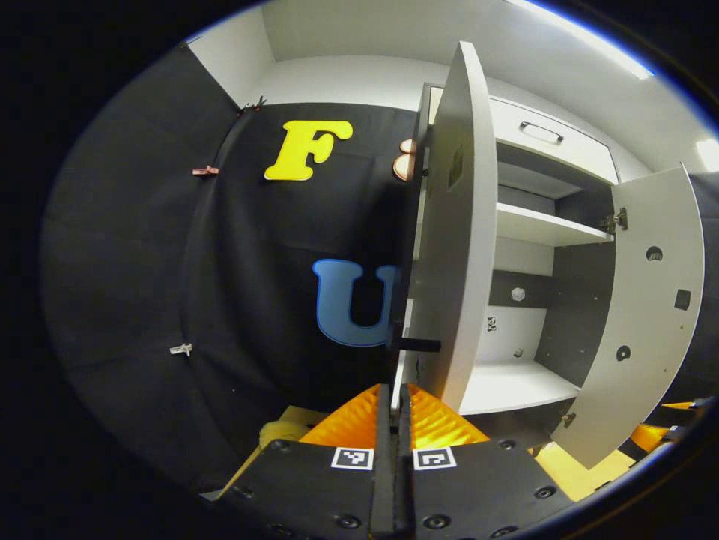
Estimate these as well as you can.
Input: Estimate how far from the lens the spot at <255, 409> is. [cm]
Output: 78.1 cm.
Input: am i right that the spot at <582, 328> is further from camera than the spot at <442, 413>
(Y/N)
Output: Y.
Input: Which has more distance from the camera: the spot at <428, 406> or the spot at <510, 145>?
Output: The spot at <510, 145>.
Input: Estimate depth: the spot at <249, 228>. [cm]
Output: 74.0 cm.
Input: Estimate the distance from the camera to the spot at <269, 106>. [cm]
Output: 75.6 cm.
